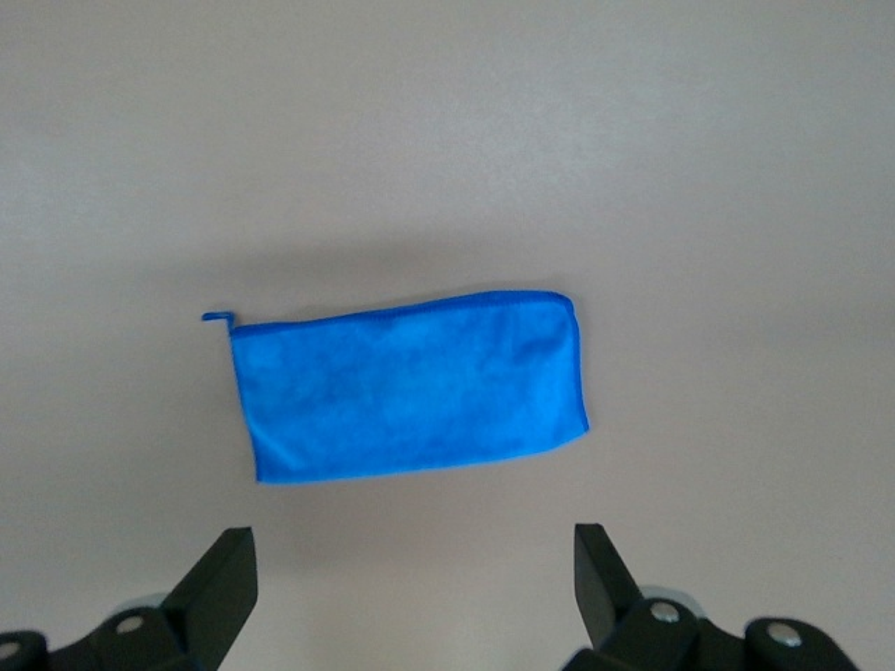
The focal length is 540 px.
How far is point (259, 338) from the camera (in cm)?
45.2
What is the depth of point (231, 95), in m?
0.407
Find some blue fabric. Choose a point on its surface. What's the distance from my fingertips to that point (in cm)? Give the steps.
Where the fingertips would meet: at (415, 534), depth ≈ 16.4 cm
Blue fabric: at (457, 380), depth ≈ 46.1 cm
Forward = object depth − fingertip depth = 46.1 − 16.4 = 29.7 cm
Right of the fingertips ≈ 1.7 cm
Down from the fingertips ≈ -2.3 cm
Total distance = √(forward² + right² + down²) = √(29.7² + 1.7² + (-2.3)²) = 29.8 cm
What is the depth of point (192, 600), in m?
0.114
